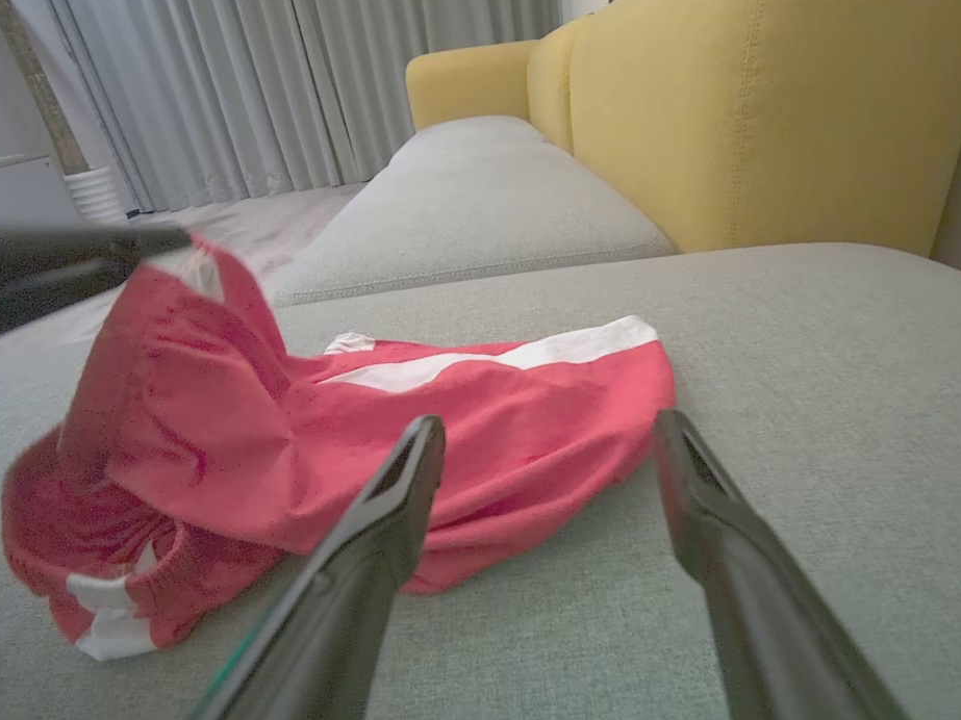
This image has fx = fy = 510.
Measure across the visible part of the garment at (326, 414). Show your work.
True span ≈ 27.9 cm
Edges: (5, 482), (659, 345)
Span in the image = sqrt((659 - 5)^2 + (482 - 345)^2) = 668 px
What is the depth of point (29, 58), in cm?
241.0
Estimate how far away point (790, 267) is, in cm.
43.1
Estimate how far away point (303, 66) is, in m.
3.160
